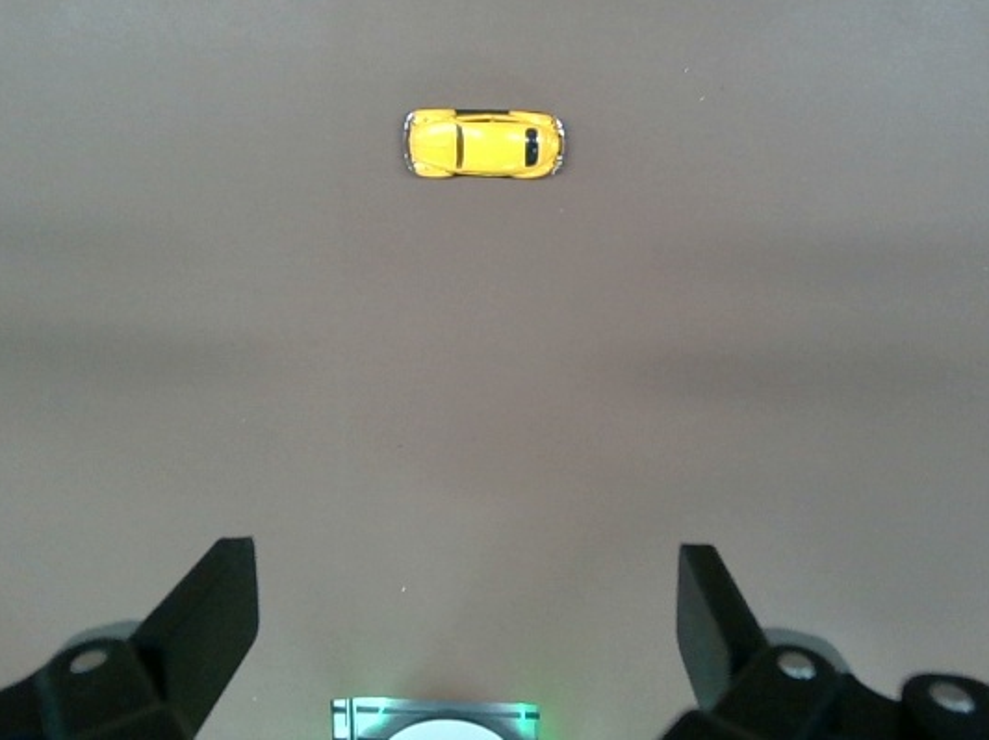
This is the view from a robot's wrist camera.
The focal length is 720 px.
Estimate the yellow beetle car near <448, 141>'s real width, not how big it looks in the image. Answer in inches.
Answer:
Approximately 1.8 inches.
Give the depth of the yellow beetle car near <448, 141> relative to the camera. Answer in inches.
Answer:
19.4 inches.
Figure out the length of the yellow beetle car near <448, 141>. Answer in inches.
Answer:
Around 4.5 inches, longest side.
